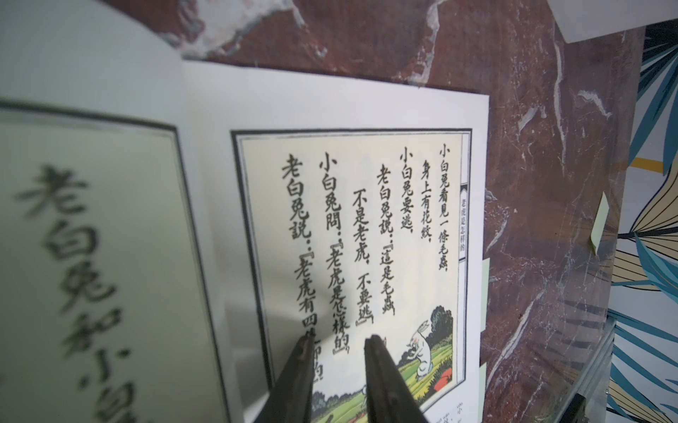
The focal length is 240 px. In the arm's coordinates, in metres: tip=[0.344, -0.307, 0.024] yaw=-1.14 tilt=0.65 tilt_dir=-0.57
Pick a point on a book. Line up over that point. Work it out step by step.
Book: pixel (229, 209)
Where the gripper would land: (327, 332)
Error right in the picture ≈ -0.035 m
Error up in the picture ≈ 0.053 m
Picture right, in the arm's axes = (cos(yaw), sin(yaw)) = (cos(-1.14), sin(-1.14)) = (0.418, -0.909)
Picture up, in the arm's axes = (-sin(yaw), cos(yaw)) = (0.909, 0.418)
Move = error right × picture right + error up × picture up = -0.035 × (0.418, -0.909) + 0.053 × (0.909, 0.418) = (0.034, 0.054) m
Target = tip + move = (0.344, -0.307) + (0.034, 0.054) = (0.378, -0.253) m
Length of the move = √(0.034² + 0.054²) = 0.064 m
Lined up to begin with (within 0.02 m)? 0.064 ≥ 0.02, so no
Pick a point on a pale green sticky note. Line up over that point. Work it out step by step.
Pale green sticky note: pixel (596, 232)
Where the gripper would land: (327, 332)
Error right in the picture ≈ 0.425 m
Error up in the picture ≈ -0.012 m (measured in the arm's xy plane; from this camera angle, the point appears above the landing spot)
Picture right, in the arm's axes = (cos(yaw), sin(yaw)) = (cos(-1.14), sin(-1.14)) = (0.418, -0.909)
Picture up, in the arm's axes = (-sin(yaw), cos(yaw)) = (0.909, 0.418)
Move = error right × picture right + error up × picture up = 0.425 × (0.418, -0.909) + (-0.012) × (0.909, 0.418) = (0.167, -0.391) m
Target = tip + move = (0.344, -0.307) + (0.167, -0.391) = (0.511, -0.698) m
Length of the move = √(0.167² + (-0.391)²) = 0.425 m
Lined up to begin with (within 0.02 m)? 0.425 ≥ 0.02, so no
